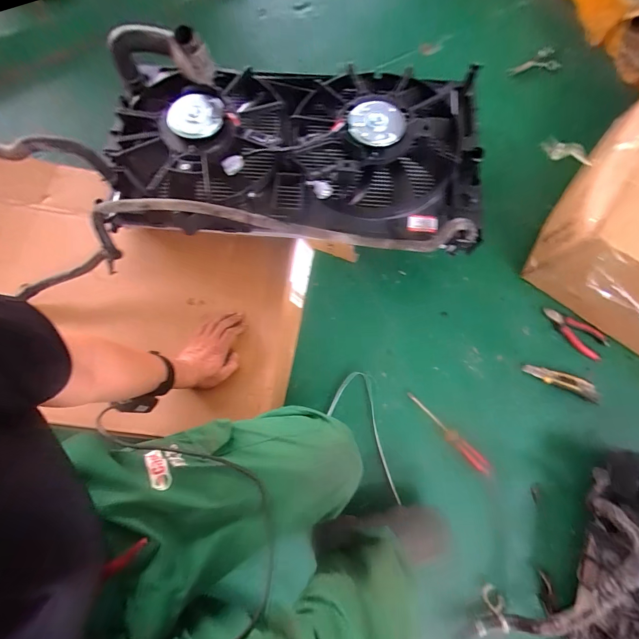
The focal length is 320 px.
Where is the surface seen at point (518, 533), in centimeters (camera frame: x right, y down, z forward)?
(41.6, 44.6, 64.3)

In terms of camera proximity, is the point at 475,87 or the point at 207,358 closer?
the point at 207,358

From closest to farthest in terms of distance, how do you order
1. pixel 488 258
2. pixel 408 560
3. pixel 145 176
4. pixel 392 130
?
pixel 408 560, pixel 392 130, pixel 145 176, pixel 488 258

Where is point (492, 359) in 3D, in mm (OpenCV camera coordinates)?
(397, 93, 714)

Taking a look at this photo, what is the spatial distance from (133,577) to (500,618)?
0.669 meters

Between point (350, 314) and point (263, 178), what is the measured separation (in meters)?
0.348

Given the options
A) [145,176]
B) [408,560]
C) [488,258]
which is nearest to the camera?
[408,560]

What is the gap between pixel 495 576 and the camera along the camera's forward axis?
0.622 meters

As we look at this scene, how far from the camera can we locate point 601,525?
583 mm

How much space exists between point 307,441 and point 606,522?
606 mm

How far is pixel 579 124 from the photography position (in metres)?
0.781

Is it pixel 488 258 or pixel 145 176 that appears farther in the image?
pixel 488 258

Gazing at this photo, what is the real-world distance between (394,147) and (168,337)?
1.935 ft

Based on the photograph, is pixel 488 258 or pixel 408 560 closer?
pixel 408 560

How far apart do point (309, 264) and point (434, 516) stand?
1.919 ft

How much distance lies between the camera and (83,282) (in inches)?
27.04

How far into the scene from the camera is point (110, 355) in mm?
415

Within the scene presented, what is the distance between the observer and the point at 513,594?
617mm

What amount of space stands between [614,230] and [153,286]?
2.968 feet

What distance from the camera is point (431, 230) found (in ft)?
1.976

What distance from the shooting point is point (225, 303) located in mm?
677

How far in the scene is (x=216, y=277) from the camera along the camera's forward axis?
0.688m

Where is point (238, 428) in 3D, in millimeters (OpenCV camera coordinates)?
(-122, 164, 472)
